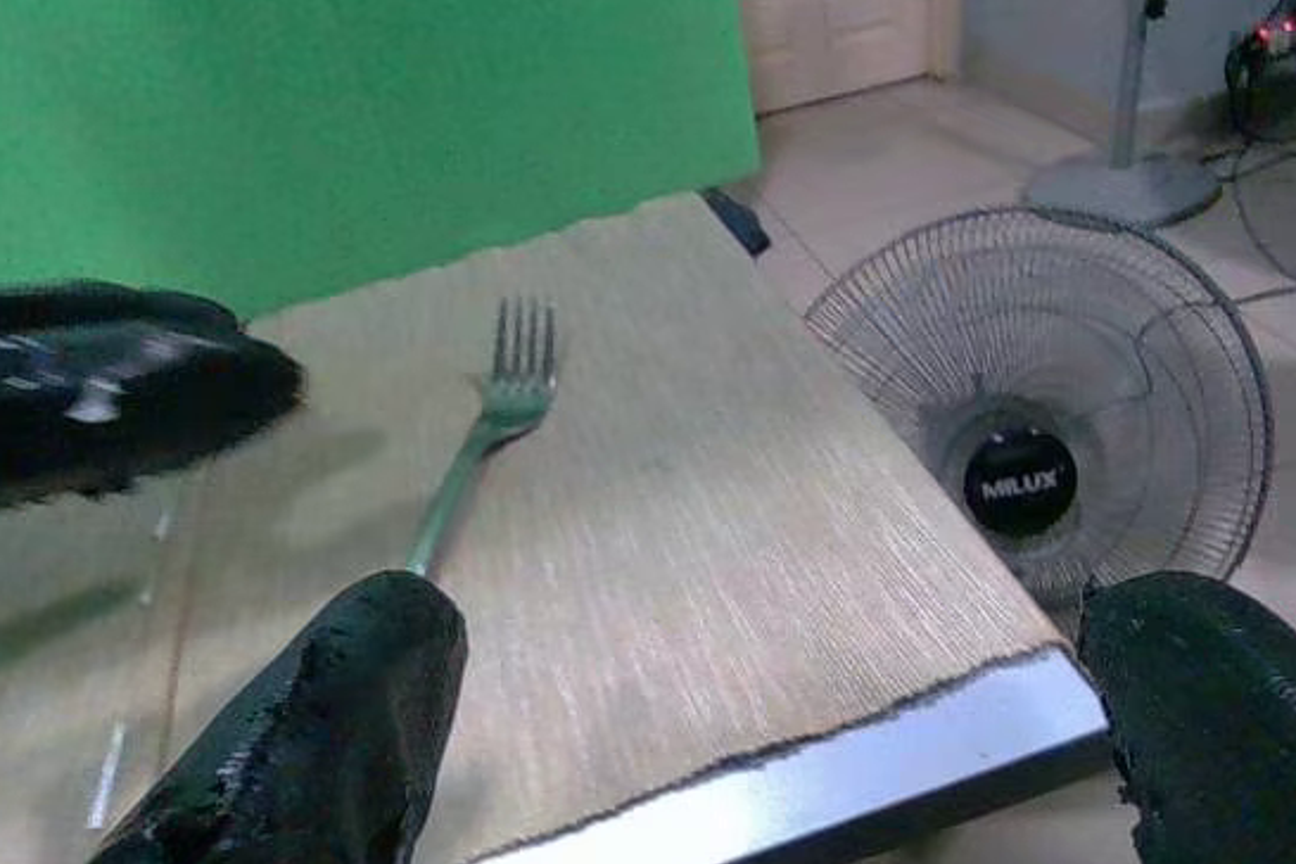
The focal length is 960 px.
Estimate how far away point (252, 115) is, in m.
0.382
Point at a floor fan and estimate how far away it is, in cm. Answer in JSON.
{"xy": [1031, 409], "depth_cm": 76.4}
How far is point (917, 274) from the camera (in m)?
0.781
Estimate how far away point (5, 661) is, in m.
0.276
